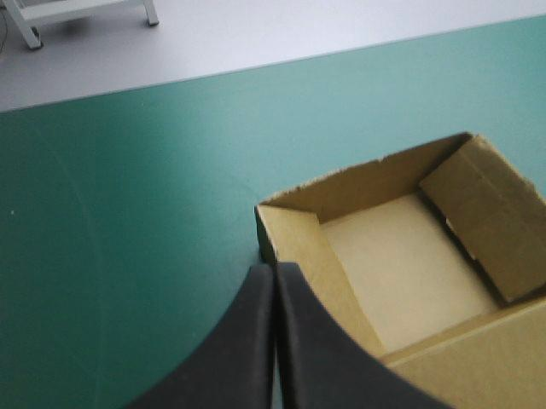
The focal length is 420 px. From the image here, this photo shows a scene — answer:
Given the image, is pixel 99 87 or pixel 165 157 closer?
pixel 165 157

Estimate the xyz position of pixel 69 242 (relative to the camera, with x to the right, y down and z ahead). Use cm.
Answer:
(-25.4, 7.5, 54.0)

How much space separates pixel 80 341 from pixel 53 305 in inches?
2.29

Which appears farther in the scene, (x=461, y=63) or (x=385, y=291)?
(x=461, y=63)

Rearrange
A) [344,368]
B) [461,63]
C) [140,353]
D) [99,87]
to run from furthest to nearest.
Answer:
[99,87] → [461,63] → [140,353] → [344,368]

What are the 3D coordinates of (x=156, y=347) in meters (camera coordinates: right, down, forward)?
(-0.124, 0.180, 0.466)

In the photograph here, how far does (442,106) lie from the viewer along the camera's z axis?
65.5 centimetres

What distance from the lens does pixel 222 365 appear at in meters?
0.07

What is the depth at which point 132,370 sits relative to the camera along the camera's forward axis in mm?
453

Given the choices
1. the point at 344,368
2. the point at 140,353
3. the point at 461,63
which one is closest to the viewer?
the point at 344,368

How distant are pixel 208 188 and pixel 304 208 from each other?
15.8cm

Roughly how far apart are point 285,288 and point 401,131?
57.4 cm

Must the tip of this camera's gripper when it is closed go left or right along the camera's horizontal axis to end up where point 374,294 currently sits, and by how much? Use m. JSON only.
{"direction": "right", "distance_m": 0.120}

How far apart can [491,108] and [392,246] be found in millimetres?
296

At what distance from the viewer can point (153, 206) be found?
1.864 feet

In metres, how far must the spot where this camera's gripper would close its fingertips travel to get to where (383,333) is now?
0.39

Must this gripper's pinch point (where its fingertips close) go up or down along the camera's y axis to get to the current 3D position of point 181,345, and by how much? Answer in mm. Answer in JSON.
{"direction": "down", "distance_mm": 147}

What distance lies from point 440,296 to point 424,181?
0.15 meters

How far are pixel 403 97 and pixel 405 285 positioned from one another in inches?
12.38

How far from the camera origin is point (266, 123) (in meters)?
0.65

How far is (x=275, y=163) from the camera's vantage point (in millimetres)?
604

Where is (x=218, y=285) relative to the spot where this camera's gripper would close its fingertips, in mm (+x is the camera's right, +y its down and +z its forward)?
(-62, 90, 384)

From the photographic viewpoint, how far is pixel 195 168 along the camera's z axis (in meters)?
0.60

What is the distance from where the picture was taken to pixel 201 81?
2.311ft

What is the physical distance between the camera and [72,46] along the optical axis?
1980mm

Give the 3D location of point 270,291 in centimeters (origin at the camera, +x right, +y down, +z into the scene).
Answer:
(0.0, 2.5, 9.8)
